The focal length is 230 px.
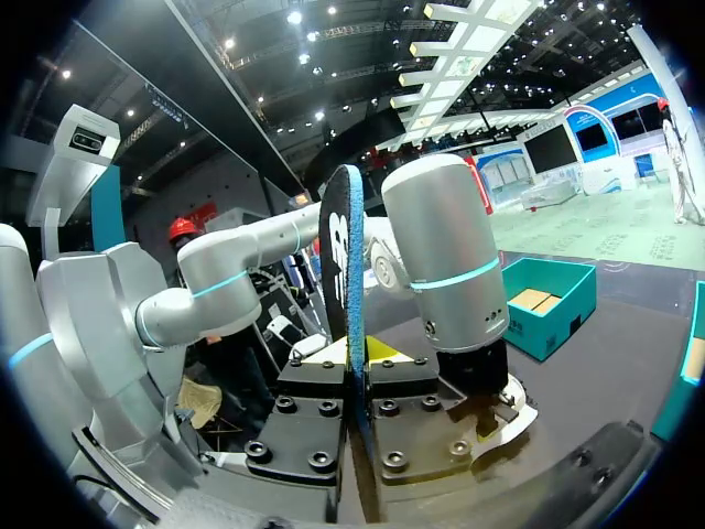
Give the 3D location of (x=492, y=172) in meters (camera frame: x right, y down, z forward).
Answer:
(4.416, -2.662, 6.400)

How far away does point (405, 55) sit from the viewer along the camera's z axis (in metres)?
4.383

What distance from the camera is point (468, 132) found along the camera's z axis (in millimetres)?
7390

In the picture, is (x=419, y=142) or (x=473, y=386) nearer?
(x=473, y=386)

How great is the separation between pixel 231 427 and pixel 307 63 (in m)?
6.650

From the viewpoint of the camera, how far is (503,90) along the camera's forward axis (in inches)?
220.49

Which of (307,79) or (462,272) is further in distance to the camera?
(307,79)

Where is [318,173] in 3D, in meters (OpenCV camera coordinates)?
(-1.319, -2.726, 7.547)

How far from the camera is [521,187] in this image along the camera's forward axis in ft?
19.537

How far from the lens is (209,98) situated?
3.795 meters

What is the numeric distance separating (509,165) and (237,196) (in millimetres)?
8942

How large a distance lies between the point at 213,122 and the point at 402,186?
6652mm

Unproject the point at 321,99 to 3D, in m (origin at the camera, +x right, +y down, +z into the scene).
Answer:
(-1.021, -4.295, 5.448)

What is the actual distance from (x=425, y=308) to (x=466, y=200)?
11.2 centimetres

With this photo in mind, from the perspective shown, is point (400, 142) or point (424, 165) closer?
point (424, 165)

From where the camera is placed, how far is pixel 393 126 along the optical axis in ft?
21.339

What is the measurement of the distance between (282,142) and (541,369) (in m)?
7.904

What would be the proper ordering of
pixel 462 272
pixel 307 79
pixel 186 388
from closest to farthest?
pixel 462 272, pixel 186 388, pixel 307 79

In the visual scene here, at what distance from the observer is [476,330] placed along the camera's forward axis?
191mm

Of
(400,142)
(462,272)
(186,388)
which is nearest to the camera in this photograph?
(462,272)

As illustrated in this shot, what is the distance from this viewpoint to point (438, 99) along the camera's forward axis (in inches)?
241.03

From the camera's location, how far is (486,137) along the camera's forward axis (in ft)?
23.717

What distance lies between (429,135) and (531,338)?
28.175 feet
